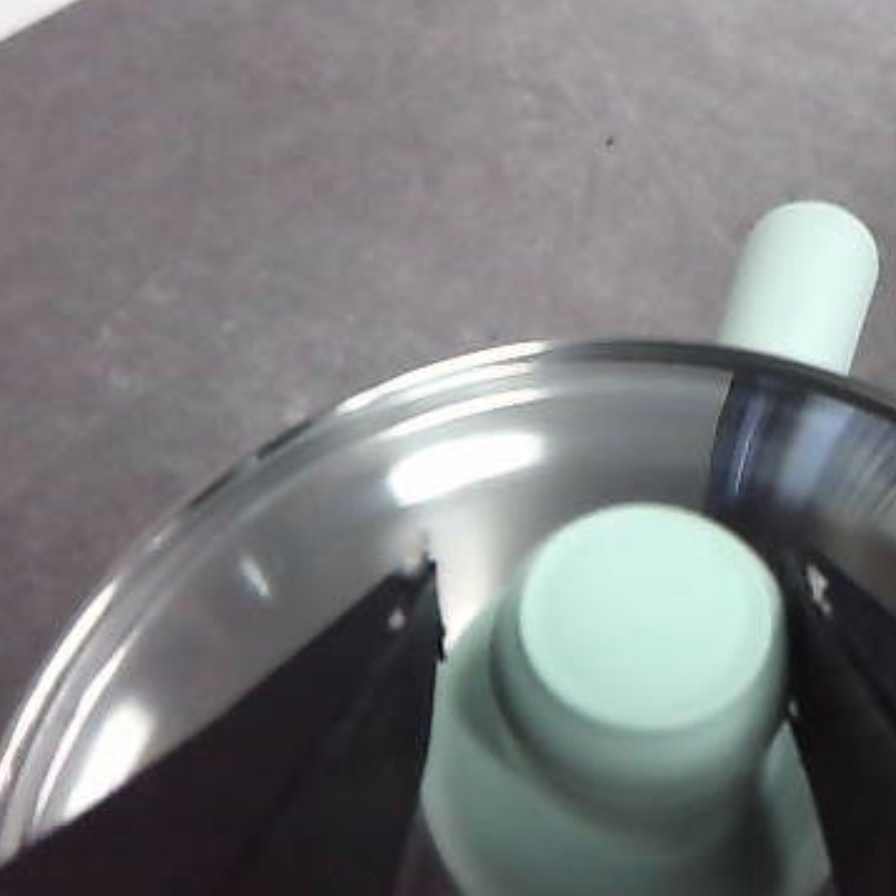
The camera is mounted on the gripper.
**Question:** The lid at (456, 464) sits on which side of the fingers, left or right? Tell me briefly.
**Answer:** Confirmed: left.

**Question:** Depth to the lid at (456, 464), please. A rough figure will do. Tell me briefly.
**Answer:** Around 19 cm.

